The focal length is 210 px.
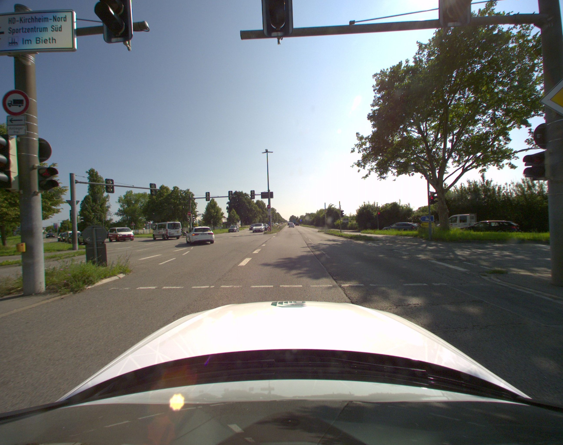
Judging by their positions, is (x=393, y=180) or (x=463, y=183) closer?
(x=393, y=180)

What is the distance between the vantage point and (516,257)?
300 inches

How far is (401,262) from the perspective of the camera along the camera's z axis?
7.42 m

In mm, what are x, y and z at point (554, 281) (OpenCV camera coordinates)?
(5983, 1328, 4678)

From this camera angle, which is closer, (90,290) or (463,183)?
(90,290)

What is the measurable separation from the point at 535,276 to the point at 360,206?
127 feet

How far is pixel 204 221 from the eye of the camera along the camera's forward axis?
69992mm

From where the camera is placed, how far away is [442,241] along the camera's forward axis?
13.0 m

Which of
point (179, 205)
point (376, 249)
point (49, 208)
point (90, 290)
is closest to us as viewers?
point (90, 290)

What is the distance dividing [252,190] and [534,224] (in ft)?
111

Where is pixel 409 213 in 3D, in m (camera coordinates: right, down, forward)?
(20.31, -1.30, 34.62)

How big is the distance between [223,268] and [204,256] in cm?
334

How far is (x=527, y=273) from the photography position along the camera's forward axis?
5556 mm

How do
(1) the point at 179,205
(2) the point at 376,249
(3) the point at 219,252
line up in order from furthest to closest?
(1) the point at 179,205, (3) the point at 219,252, (2) the point at 376,249

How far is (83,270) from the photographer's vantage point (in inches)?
211

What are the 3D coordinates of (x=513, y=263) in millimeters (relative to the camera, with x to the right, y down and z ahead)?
(7426, 1342, 6851)

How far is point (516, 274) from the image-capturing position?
5509 mm

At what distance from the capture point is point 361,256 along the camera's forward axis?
870 cm

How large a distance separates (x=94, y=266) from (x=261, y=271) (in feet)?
14.8

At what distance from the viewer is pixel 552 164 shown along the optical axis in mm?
4651

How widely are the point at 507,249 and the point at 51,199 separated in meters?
32.1

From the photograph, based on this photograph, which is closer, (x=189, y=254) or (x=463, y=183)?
(x=189, y=254)

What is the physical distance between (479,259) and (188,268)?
33.6 ft
